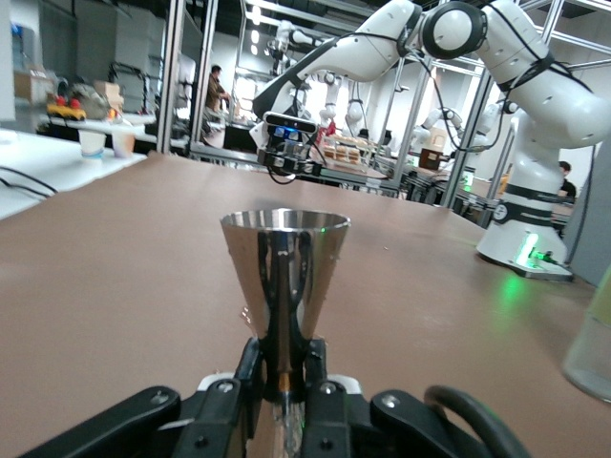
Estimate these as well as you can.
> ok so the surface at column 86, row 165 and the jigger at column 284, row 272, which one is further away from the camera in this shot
surface at column 86, row 165
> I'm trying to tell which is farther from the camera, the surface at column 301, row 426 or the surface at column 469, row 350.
surface at column 469, row 350
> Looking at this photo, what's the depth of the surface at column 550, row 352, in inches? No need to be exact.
20
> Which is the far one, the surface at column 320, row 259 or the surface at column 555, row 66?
surface at column 555, row 66
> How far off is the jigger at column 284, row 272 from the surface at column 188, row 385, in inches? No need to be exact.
10
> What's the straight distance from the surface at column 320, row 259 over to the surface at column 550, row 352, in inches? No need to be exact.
21
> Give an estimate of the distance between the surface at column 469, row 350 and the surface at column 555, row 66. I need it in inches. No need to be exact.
25
